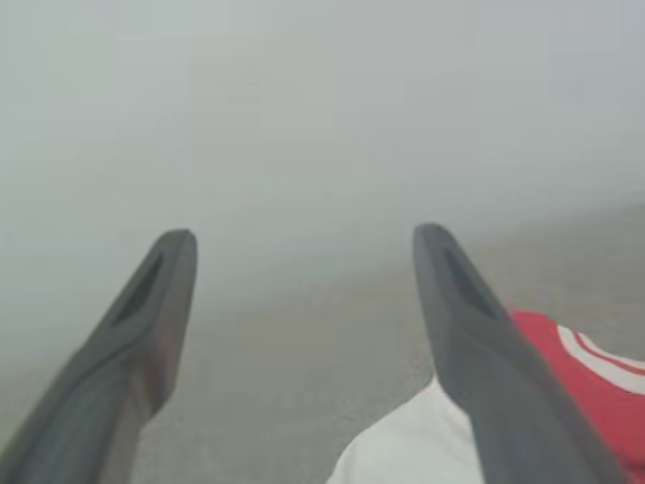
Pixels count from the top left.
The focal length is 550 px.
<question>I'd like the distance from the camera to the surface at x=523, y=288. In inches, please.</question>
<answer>15.9 in.</answer>
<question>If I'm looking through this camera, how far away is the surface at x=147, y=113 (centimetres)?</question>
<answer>50.8 cm.</answer>
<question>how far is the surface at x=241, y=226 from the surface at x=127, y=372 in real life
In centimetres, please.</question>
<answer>51.1 cm.</answer>
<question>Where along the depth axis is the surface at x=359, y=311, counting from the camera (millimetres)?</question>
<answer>402 mm.</answer>
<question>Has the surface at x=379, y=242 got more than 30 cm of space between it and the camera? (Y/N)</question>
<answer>Y.</answer>
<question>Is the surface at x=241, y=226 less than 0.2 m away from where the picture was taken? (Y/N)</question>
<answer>N.</answer>
